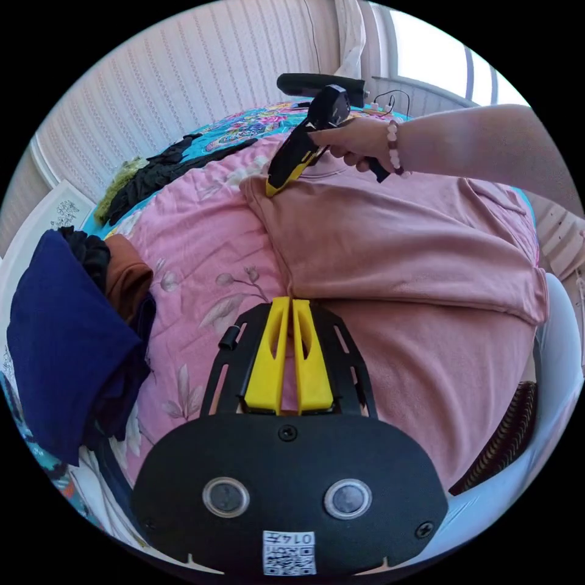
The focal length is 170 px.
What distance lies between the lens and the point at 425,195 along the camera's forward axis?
212 millimetres

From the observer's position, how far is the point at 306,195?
208mm

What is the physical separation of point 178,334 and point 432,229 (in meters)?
0.34

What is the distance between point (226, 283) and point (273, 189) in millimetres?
144

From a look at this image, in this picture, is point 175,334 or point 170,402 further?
point 175,334

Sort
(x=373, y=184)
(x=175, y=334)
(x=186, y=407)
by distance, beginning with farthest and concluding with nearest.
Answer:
(x=373, y=184) → (x=175, y=334) → (x=186, y=407)

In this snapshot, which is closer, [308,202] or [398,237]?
[398,237]

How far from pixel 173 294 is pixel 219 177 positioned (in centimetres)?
28.5

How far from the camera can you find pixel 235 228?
0.22 meters

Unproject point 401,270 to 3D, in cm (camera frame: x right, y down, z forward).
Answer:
(11.0, -2.8, 15.3)

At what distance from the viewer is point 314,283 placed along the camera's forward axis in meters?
0.17

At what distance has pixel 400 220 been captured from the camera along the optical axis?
0.18m

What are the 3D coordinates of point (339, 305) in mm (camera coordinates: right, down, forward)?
(44, 7, 162)

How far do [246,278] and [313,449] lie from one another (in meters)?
0.17

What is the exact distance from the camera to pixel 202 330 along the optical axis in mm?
170

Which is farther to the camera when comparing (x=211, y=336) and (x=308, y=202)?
(x=308, y=202)

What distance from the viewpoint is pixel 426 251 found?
15.9cm

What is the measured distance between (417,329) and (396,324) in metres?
0.02

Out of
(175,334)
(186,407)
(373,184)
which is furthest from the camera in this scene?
(373,184)

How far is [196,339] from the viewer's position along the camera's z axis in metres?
0.17

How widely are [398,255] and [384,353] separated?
102 mm

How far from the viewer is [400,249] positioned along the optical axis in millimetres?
161

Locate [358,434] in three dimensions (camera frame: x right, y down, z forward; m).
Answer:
(0.021, 0.045, 0.044)
